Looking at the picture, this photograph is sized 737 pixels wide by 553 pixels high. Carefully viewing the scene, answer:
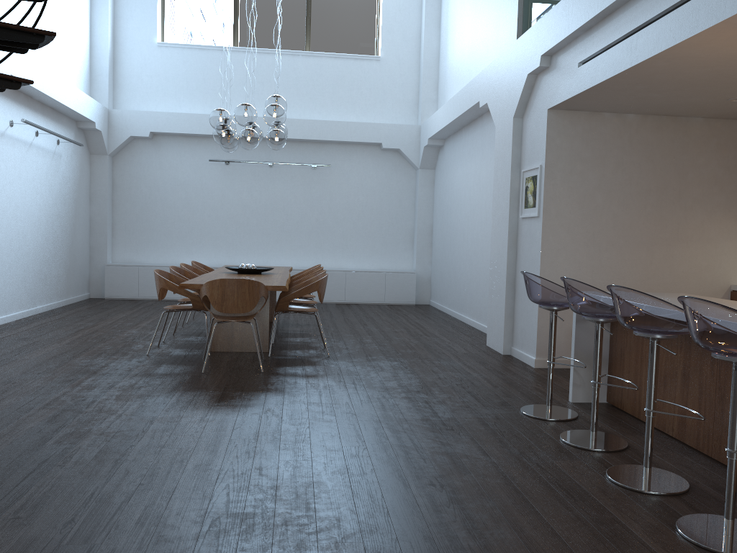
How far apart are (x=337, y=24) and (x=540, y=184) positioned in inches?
296

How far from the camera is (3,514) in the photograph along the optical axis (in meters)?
2.70

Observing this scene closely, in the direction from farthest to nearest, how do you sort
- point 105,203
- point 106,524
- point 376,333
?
point 105,203, point 376,333, point 106,524

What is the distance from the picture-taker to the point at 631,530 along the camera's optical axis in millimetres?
2734

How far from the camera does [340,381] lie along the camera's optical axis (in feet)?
17.6

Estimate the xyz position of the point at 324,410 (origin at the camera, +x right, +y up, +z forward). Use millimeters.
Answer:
(-311, -938, 4486)

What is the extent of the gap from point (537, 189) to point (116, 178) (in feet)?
27.2

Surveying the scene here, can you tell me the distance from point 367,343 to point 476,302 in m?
2.29

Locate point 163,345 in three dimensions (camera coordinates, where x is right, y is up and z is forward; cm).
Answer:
(-220, -74, 682)

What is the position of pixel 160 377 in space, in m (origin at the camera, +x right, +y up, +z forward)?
(-1.73, -0.84, 5.33)

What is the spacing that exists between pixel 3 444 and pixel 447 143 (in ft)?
28.9

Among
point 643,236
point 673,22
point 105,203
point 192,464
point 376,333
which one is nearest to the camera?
point 192,464

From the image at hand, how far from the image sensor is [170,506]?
111 inches

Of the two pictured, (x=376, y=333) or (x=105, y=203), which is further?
(x=105, y=203)

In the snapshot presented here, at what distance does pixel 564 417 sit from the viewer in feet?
14.5

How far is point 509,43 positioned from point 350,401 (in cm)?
444

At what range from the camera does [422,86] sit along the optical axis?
38.9 feet

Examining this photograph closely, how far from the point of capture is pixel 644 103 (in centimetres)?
573

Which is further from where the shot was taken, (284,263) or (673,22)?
(284,263)

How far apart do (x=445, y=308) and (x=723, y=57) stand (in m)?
6.95

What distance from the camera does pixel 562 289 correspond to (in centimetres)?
429

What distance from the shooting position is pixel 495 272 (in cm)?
725

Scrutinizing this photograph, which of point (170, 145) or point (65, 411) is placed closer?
point (65, 411)
